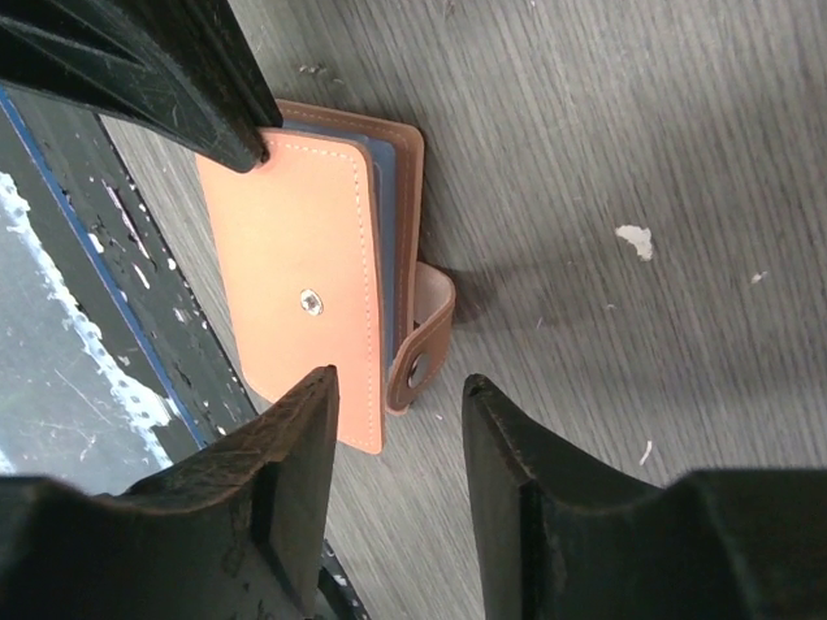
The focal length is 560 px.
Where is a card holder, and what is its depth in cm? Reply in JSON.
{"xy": [337, 302], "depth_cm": 16.3}
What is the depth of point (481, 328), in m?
0.174
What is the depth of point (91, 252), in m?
0.282
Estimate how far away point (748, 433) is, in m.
0.142
